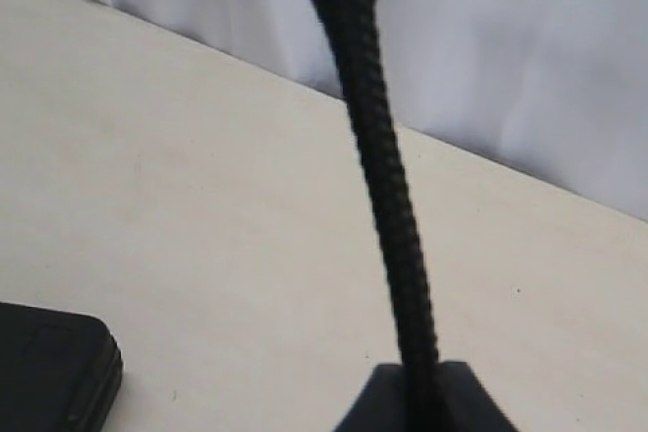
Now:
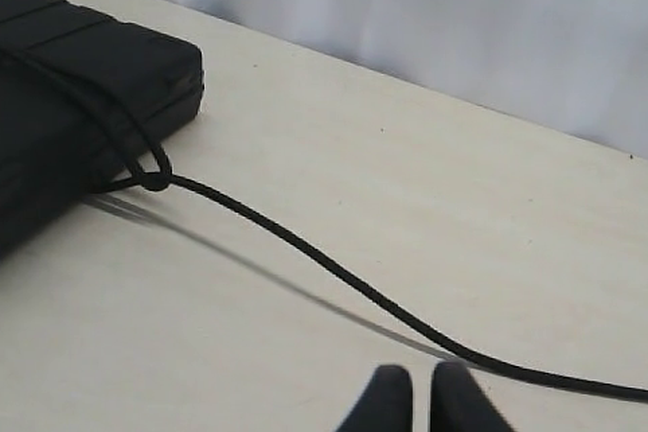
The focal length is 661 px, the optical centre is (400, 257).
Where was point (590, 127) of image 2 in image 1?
out of view
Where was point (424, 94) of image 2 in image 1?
[577, 208]
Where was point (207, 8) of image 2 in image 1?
[323, 84]
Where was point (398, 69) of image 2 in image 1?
[547, 169]
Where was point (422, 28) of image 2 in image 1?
[583, 132]
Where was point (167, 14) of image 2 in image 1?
[277, 100]
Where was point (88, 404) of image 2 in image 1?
out of view
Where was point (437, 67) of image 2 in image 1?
[598, 174]
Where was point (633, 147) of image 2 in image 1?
out of view
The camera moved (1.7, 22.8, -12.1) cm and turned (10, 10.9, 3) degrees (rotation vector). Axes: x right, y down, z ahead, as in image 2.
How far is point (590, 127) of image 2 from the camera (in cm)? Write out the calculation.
Same point in image 1: out of view, so can't triangulate
Estimated depth ≈ 70.8 cm
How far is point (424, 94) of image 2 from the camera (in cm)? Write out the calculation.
Same point in image 1: (577, 208)
Lens distortion: small
Corrected for the turn = (577, 208) rotated by (-10, -10.9, -3) degrees = (447, 318)
Disparity in y = 318 − 94 = 224 px
Pixels from centre = 318 − 257 = 61 px
Depth = (focal length × move down − pixels from centre × move ahead) / disparity = (661 × 22.8 − 61 × (-12.1)) / 224 = (15070.8 − (-738.1)) / 224 = 15808.9 / 224 = 70.6 cm
